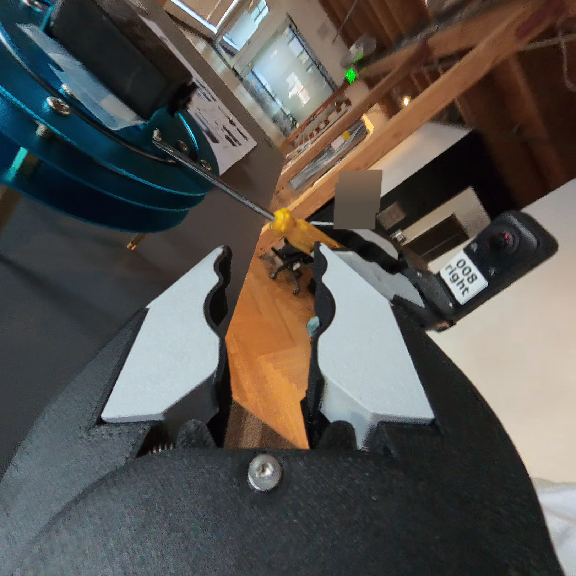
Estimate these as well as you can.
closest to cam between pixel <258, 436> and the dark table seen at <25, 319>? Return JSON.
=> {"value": "dark table seen at <25, 319>"}
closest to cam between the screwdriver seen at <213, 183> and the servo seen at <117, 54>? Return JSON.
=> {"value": "servo"}
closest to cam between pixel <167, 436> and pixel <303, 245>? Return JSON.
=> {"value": "pixel <167, 436>"}
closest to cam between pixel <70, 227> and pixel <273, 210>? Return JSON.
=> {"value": "pixel <70, 227>"}
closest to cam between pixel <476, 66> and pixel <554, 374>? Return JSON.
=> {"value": "pixel <554, 374>"}
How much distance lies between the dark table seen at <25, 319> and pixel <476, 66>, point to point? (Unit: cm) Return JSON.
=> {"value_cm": 301}
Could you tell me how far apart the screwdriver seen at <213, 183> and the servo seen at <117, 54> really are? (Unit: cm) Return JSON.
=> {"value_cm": 6}
